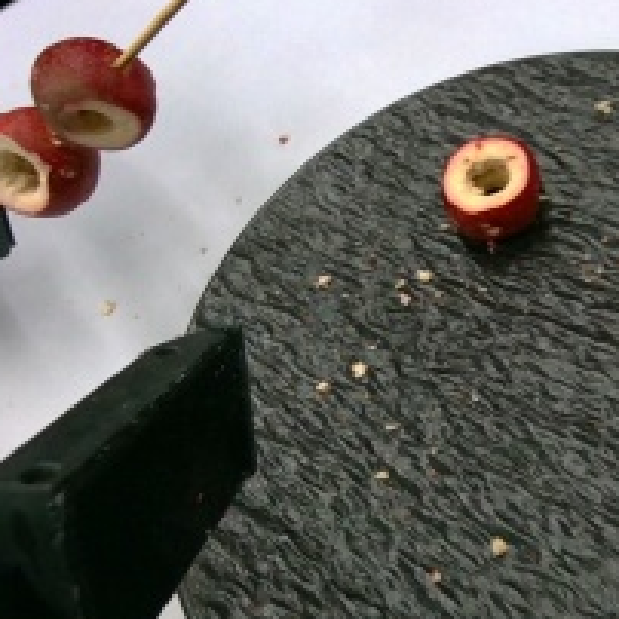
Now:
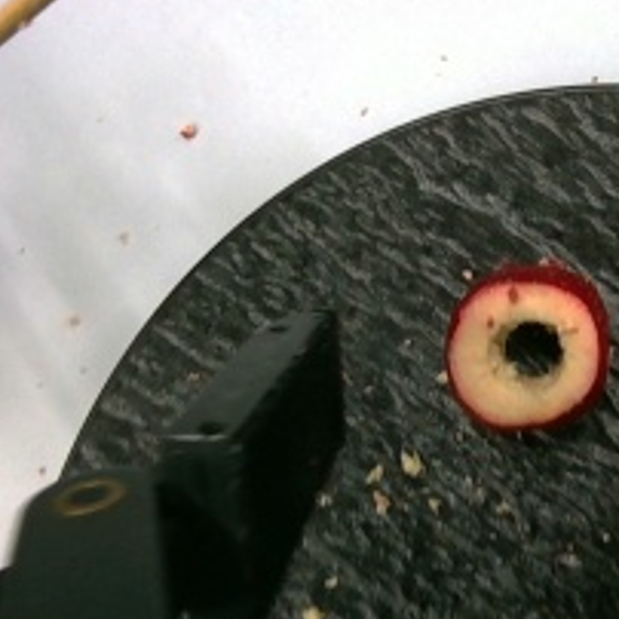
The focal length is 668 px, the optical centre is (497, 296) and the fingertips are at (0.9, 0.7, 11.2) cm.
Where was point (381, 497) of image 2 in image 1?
[379, 293]
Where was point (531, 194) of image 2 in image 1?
[491, 120]
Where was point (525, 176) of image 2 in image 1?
[487, 110]
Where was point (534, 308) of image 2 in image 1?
[491, 150]
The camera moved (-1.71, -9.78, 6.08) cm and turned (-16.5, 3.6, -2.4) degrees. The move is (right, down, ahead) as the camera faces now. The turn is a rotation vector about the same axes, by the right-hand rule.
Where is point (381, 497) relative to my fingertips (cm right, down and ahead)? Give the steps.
In image 1: (379, 293)
Lens distortion: small
With the camera's turn undone = (379, 293) rotated by (16.5, -3.6, 2.4) degrees = (333, 87)
Shift in y = 87 - 497 = -410 px
Pixels from centre = 87 - 296 = -209 px
Depth = (focal length * move down - pixels from centre * move ahead) / shift = (668 * (-9.78) - (-209) * 6.08) / (-410) = (-6533.04 - (-1270.72)) / (-410) = -5262.32 / (-410) = 12.8 cm
Right of the camera = (x - centre x) * depth / focal length = (381 - 497) * 12.8 / 668 = -2.2 cm
Down from the camera = (y - centre y) * depth / focal length = (497 - 296) * 12.8 / 668 = 3.9 cm
From the fingertips = (right, down, depth) - fingertips = (-2.2, 3.9, 12.8) - (0.9, 0.7, 11.2) = (-3.1, 3.2, 1.6) cm
Is that point where the fingertips would close? no
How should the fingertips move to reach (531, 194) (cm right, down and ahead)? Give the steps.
In image 1: (491, 120)
Lens distortion: small
With the camera's turn undone = (491, 120) rotated by (16.5, -3.6, 2.4) degrees = (458, -111)
Shift in y = -111 - 194 = -305 px
Pixels from centre = -111 - 296 = -407 px
Depth = (focal length * move down - pixels from centre * move ahead) / shift = (668 * (-9.78) - (-407) * 6.08) / (-305) = (-6533.04 - (-2474.56)) / (-305) = -4058.48 / (-305) = 13.3 cm
Right of the camera = (x - centre x) * depth / focal length = (531 - 497) * 13.3 / 668 = 0.7 cm
Down from the camera = (y - centre y) * depth / focal length = (194 - 296) * 13.3 / 668 = -2.0 cm
From the fingertips = (right, down, depth) - fingertips = (0.7, -2.0, 13.3) - (0.9, 0.7, 11.2) = (-0.2, -2.7, 2.1) cm
Is that point where the fingertips would close? no
